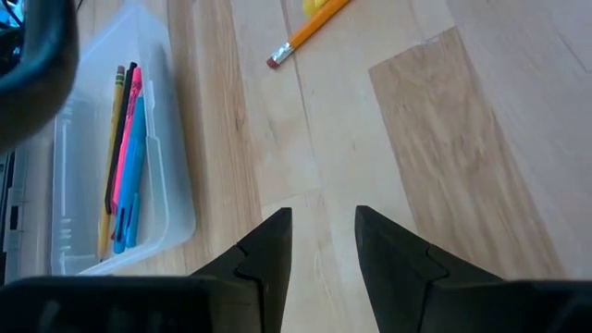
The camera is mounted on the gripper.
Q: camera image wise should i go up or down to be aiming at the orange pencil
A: up
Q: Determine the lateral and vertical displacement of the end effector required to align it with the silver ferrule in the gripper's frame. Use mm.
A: left by 20 mm, up by 62 mm
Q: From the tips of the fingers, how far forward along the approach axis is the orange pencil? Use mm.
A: 108 mm
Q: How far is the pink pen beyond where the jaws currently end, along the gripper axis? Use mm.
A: 142 mm
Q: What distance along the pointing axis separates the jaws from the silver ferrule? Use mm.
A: 115 mm
